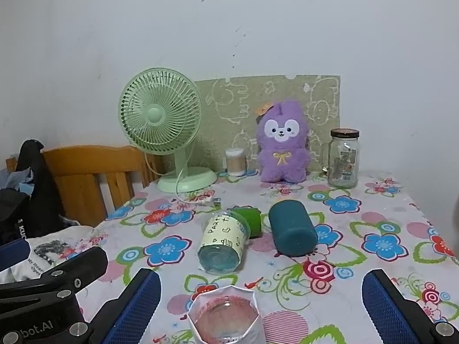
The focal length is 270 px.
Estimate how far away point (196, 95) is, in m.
0.590
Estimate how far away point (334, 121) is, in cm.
74.4
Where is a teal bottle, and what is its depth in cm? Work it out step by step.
Position in the image: (291, 227)
Opposite edges: (271, 234), (312, 222)
Apparent size = sqrt((312 - 271)**2 + (234 - 222)**2) = 43 px
Physical size ~ 6.5 cm
Distance = focal length * physical size / apparent size = 270 * 6.5 / 43 = 40.8 cm
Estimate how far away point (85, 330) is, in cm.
6.6
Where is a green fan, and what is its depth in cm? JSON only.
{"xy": [161, 127], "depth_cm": 59.5}
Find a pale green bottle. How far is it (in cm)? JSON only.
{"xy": [223, 240], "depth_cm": 36.1}
